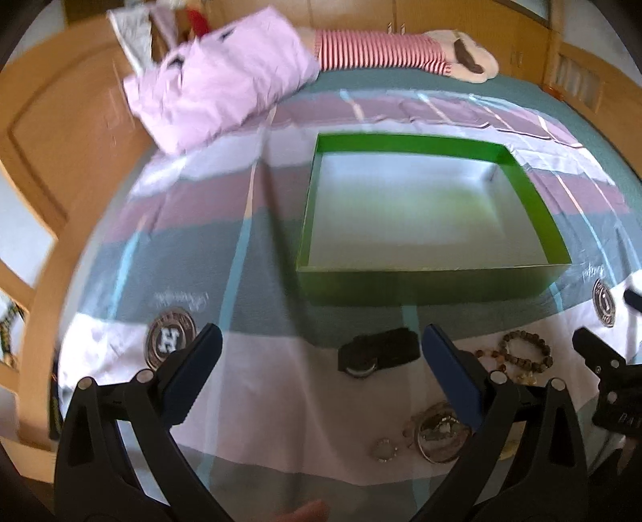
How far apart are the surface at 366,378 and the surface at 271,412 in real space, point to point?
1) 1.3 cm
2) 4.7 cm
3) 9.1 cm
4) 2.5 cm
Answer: 3) 9.1 cm
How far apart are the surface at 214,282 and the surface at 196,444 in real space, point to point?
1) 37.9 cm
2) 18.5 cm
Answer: 2) 18.5 cm
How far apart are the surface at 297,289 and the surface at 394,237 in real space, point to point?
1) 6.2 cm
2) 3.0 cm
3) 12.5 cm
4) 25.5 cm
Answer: 3) 12.5 cm
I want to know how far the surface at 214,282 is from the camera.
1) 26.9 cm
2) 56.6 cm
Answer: 1) 26.9 cm
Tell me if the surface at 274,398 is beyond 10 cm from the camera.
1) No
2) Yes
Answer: 2) Yes
